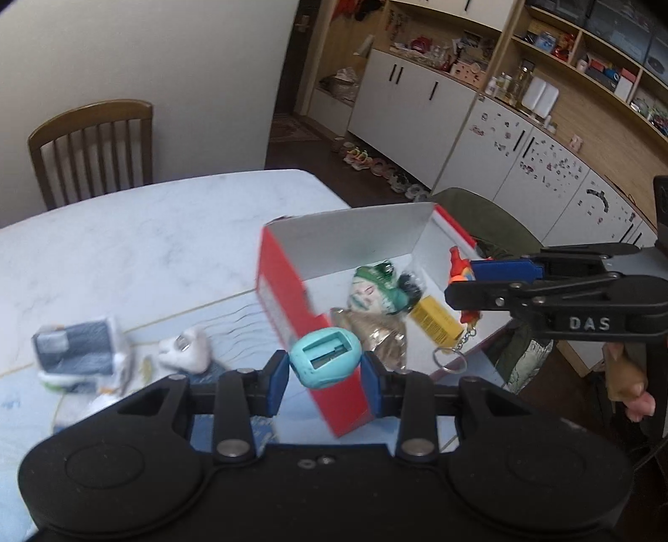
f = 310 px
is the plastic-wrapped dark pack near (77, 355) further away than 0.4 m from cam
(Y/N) N.
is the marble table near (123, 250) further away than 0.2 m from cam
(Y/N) Y.
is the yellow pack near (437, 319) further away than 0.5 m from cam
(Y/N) N.
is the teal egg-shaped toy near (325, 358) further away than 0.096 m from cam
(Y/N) Y.
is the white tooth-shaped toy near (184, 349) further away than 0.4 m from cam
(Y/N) N.
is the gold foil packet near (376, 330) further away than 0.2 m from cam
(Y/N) Y.
